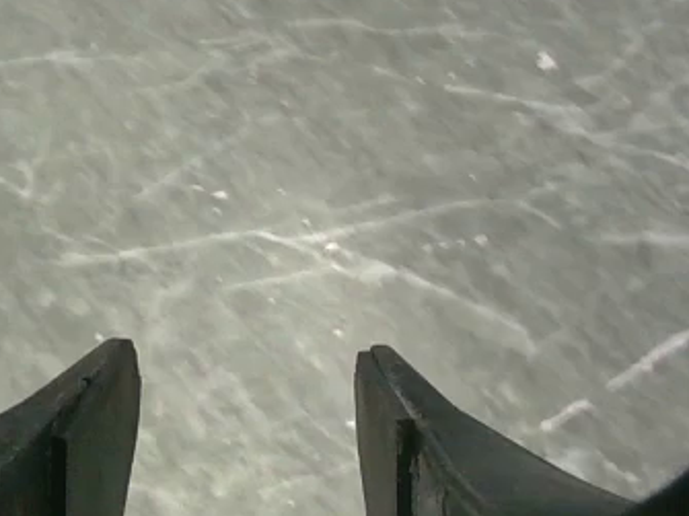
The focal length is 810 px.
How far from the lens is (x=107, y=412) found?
0.121 meters

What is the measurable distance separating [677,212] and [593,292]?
0.077 m

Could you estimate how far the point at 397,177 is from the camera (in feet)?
1.508

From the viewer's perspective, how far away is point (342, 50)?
49.2cm

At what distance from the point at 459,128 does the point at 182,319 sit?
0.197 meters

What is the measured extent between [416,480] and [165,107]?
1.320 ft

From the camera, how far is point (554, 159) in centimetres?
47.9

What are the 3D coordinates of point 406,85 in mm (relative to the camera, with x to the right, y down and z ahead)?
(36, -103, 487)

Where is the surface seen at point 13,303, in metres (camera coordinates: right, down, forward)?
(-0.168, 0.023, 0.398)

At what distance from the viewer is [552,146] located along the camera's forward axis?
48.3cm

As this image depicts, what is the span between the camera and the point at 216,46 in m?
0.482

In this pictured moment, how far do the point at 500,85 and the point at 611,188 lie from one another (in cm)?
8.9

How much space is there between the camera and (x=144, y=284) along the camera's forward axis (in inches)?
16.23

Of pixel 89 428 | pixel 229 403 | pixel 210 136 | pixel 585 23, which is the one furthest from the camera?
pixel 585 23

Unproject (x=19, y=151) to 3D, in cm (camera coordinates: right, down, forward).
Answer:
(-18.0, -5.9, 43.5)

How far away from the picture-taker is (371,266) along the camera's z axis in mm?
434

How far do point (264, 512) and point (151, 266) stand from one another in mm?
138

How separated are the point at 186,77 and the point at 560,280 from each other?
0.241 meters

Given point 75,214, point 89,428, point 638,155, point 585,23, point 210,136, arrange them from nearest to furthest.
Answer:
point 89,428, point 75,214, point 210,136, point 638,155, point 585,23

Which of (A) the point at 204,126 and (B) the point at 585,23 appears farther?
(B) the point at 585,23

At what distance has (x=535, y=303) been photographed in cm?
43.8

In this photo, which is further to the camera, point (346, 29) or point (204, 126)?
point (346, 29)

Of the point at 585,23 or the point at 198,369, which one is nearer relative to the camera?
the point at 198,369
